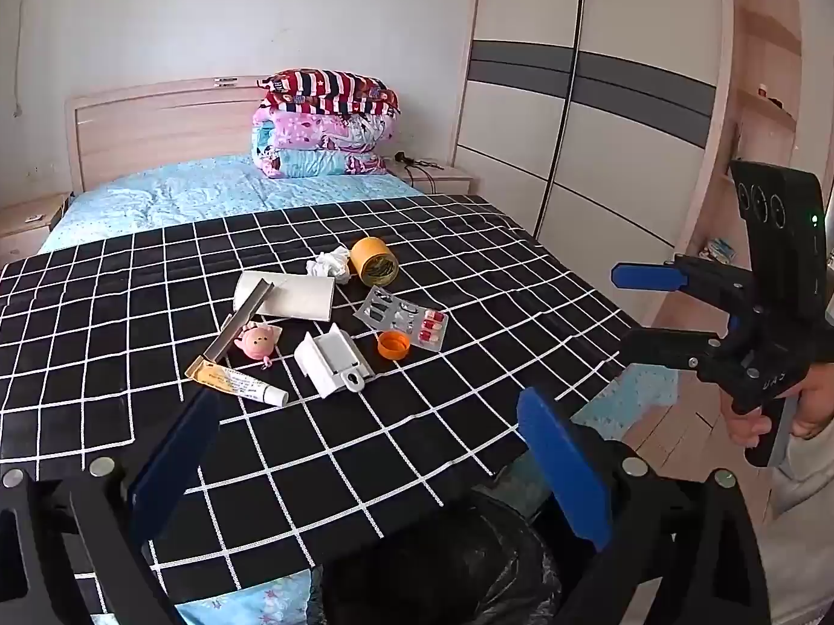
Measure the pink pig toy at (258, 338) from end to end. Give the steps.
Real span ~ 3.6 cm
Edges: (249, 359), (266, 322)
Apparent span = sqrt((266 - 249)**2 + (359 - 322)**2) = 41 px
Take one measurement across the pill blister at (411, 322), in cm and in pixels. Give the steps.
Real span ~ 9.2 cm
Edges: (362, 303), (444, 335)
Apparent span = sqrt((444 - 362)**2 + (335 - 303)**2) = 88 px
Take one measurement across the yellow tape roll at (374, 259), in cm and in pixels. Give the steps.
Real span ~ 6.3 cm
Edges: (358, 241), (390, 283)
Apparent span = sqrt((390 - 358)**2 + (283 - 241)**2) = 53 px
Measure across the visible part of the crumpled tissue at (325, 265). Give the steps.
Real span ~ 4.7 cm
Edges: (306, 266), (347, 264)
Apparent span = sqrt((347 - 306)**2 + (266 - 264)**2) = 41 px
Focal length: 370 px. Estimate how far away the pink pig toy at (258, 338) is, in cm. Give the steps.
Distance from the camera = focal length * real span / apparent span = 370 * 3.6 / 41 = 32.5 cm
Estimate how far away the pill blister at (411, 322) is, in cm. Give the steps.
Distance from the camera = focal length * real span / apparent span = 370 * 9.2 / 88 = 38.7 cm
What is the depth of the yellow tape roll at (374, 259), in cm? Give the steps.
Distance from the camera = focal length * real span / apparent span = 370 * 6.3 / 53 = 44.0 cm
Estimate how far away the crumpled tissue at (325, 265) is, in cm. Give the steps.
Distance from the camera = focal length * real span / apparent span = 370 * 4.7 / 41 = 42.4 cm
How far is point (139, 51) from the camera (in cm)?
132.7
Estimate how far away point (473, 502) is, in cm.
33.1
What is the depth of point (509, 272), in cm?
50.7
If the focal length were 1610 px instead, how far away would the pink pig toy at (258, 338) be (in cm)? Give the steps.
Distance from the camera = focal length * real span / apparent span = 1610 * 3.6 / 41 = 141.4 cm
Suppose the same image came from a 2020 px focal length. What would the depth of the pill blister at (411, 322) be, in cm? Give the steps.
Distance from the camera = focal length * real span / apparent span = 2020 * 9.2 / 88 = 211.2 cm
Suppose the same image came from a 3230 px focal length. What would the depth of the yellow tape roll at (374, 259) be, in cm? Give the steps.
Distance from the camera = focal length * real span / apparent span = 3230 * 6.3 / 53 = 383.9 cm
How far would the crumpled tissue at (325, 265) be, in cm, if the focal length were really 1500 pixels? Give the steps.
Distance from the camera = focal length * real span / apparent span = 1500 * 4.7 / 41 = 172.0 cm
